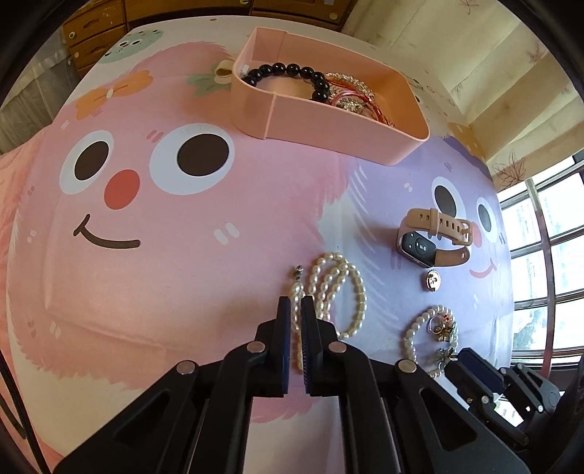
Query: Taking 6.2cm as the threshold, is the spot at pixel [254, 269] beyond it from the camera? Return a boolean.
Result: True
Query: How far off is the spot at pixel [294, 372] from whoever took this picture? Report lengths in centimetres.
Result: Around 13.4cm.
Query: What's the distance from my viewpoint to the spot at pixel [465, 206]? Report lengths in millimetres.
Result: Around 217mm.
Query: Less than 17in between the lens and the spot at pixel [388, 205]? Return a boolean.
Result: True
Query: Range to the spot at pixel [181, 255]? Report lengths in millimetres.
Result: Around 134mm.
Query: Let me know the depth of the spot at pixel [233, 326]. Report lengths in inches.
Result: Around 5.2in.
